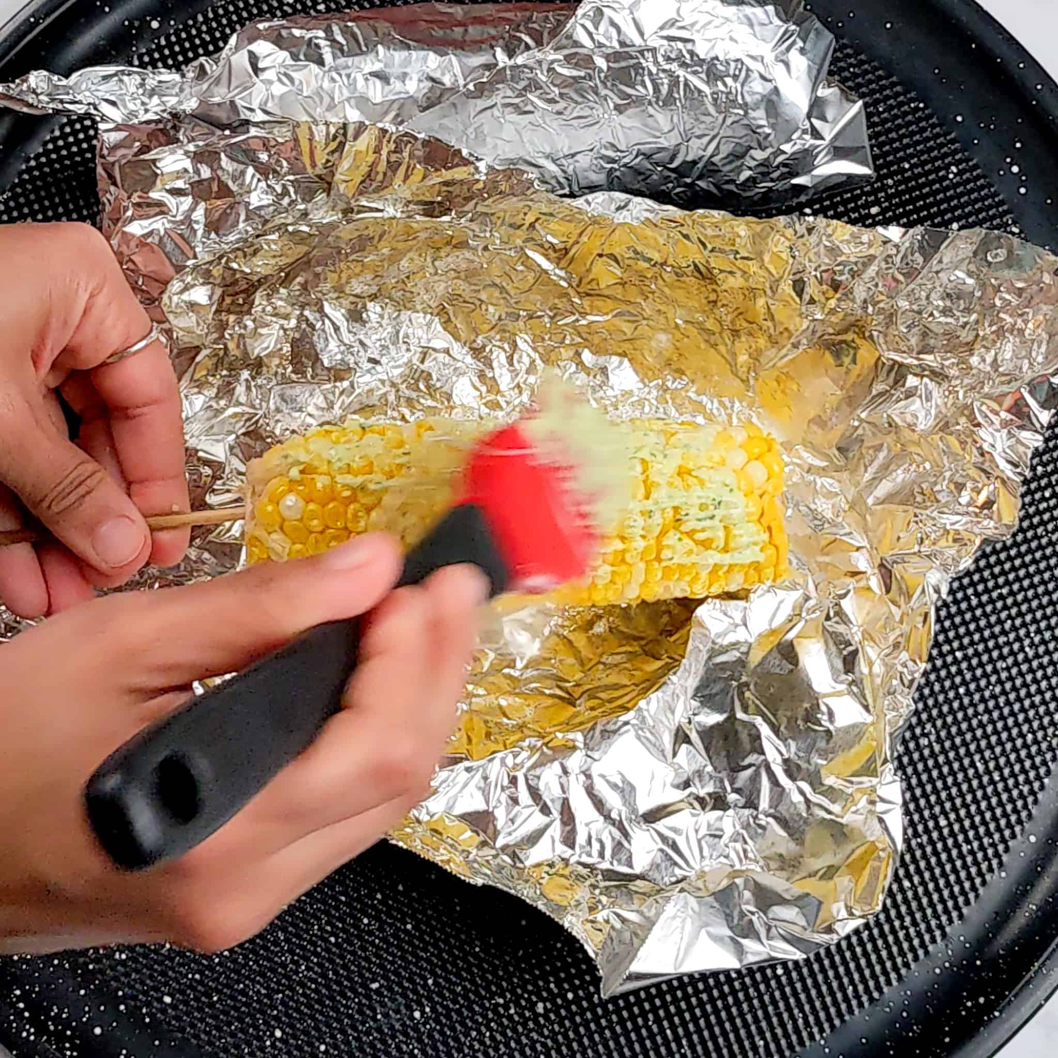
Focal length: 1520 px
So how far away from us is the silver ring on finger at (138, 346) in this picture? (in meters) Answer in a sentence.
The silver ring on finger at (138, 346) appears at a camera distance of 0.441 m.
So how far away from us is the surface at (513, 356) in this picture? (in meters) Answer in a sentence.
The surface at (513, 356) appears at a camera distance of 0.483 m.
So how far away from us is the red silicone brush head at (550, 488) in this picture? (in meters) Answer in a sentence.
The red silicone brush head at (550, 488) appears at a camera distance of 0.385 m.
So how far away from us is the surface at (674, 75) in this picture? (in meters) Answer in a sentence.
The surface at (674, 75) appears at a camera distance of 0.477 m.
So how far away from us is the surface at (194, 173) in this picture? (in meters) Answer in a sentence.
The surface at (194, 173) appears at a camera distance of 0.473 m.
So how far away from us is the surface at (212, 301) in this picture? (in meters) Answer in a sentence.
The surface at (212, 301) appears at a camera distance of 0.480 m.
